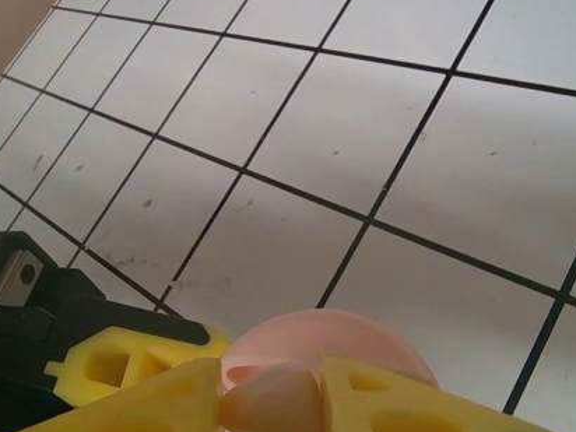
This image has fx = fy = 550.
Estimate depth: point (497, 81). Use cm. 30.2 cm
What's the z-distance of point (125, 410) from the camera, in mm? 72 mm
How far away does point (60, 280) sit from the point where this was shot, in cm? 17.3 cm
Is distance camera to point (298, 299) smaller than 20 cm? no
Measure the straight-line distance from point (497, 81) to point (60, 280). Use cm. 24.5 cm
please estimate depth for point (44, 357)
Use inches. 5.2 in
